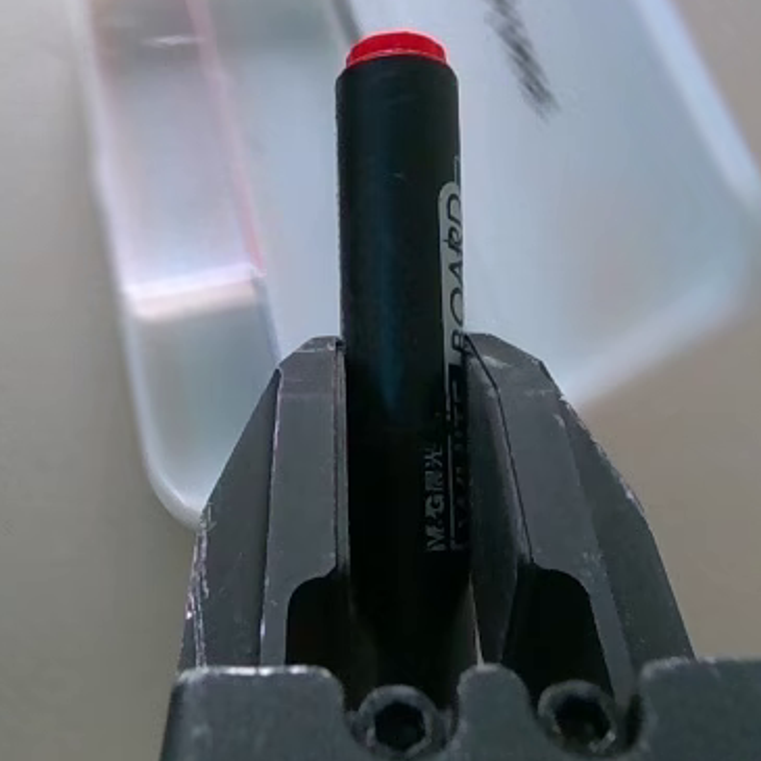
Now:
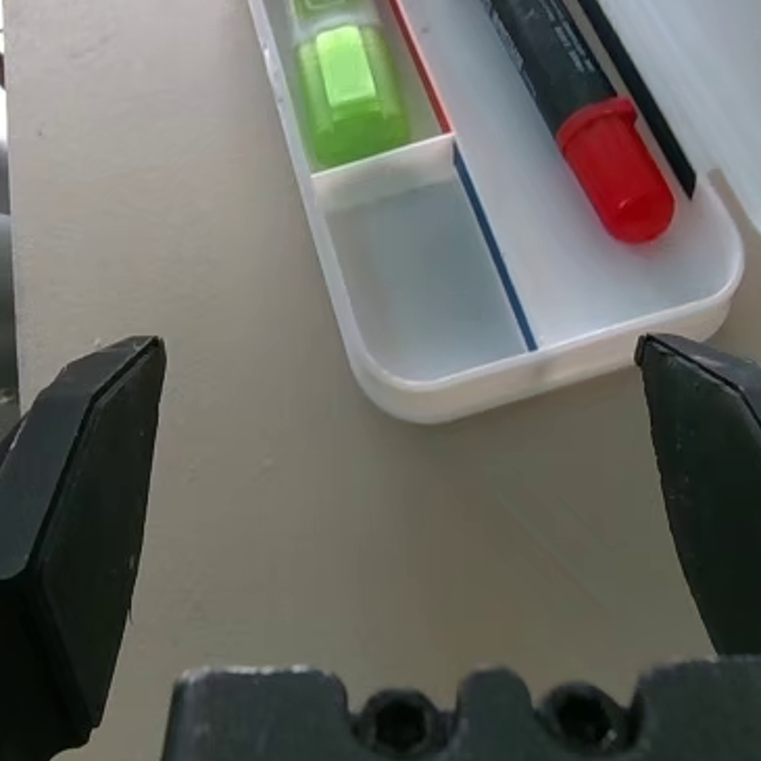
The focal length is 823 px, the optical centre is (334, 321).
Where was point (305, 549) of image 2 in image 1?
[94, 640]
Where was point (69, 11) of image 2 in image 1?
out of view
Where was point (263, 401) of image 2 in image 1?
[68, 499]
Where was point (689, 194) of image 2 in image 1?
hidden
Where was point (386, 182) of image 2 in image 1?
[197, 303]
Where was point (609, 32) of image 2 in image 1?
hidden
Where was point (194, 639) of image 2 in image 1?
out of view
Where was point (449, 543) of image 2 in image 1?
hidden
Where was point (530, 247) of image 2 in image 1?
hidden
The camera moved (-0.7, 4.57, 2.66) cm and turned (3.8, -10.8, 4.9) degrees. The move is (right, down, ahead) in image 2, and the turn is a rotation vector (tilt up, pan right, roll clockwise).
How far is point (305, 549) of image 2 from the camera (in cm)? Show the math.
In image 1: (94, 640)
Lens distortion: small
Without the rotation = (94, 640) rotated by (-3.8, 10.8, -4.9) degrees = (281, 706)
Shift in y = 706 - 549 = 157 px
Pixels from centre = 706 - 321 = 385 px
Depth = (focal length * move down - pixels from centre * move ahead) / shift = (823 * 4.57 - 385 * 2.66) / 157 = (3761.11 - 1024.1) / 157 = 2737.01 / 157 = 17.4 cm
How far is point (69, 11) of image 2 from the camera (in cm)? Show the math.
In image 1: out of view, so can't triangulate
Depth by eye ~ 26.5 cm
